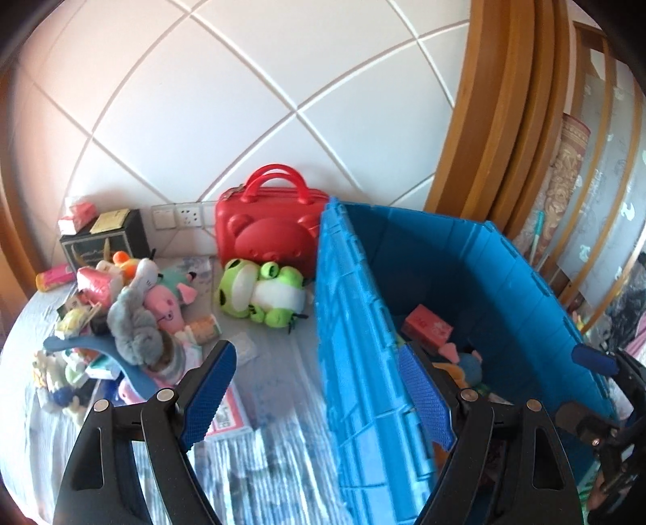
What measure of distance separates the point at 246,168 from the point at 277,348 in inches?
18.52

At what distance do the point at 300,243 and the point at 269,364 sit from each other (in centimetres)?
29.0

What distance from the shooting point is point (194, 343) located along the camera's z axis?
1.547 feet

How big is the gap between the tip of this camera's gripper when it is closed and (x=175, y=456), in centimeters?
9.3

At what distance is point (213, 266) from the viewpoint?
70.3cm

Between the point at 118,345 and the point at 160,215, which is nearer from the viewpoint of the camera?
the point at 118,345

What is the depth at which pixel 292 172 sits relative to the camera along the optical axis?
586mm

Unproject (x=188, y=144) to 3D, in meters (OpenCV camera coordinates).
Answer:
(-0.343, -0.347, 0.524)

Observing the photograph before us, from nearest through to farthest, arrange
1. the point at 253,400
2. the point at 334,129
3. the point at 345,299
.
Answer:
the point at 345,299 → the point at 253,400 → the point at 334,129

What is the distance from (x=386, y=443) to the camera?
16.0 centimetres

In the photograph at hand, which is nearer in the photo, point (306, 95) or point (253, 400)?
point (253, 400)

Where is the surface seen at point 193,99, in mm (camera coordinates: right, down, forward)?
(-313, -440, 447)

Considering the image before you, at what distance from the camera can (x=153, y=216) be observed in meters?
0.616

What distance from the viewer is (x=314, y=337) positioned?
57.2 cm

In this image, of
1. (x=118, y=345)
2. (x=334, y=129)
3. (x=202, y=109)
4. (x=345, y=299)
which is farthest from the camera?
(x=334, y=129)

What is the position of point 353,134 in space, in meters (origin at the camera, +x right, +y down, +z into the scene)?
(0.095, -0.392, 0.607)

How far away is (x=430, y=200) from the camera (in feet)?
2.321

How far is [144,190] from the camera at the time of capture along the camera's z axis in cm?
56.5

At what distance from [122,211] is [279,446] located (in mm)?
726

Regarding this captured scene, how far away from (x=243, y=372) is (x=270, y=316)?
0.447 ft

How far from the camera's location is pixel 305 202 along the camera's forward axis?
0.567m

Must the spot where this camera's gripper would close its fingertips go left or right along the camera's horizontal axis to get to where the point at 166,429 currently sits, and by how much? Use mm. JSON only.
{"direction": "left", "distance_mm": 47}

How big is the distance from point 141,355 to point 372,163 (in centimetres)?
74.3

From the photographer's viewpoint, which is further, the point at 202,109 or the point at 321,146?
the point at 321,146

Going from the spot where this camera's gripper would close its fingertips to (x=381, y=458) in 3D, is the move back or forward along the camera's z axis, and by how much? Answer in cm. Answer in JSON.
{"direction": "forward", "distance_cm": 2.2}

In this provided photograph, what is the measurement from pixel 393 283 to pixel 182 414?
56.0cm

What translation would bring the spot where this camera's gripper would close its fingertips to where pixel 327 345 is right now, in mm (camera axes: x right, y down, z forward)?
(12, 70, 239)
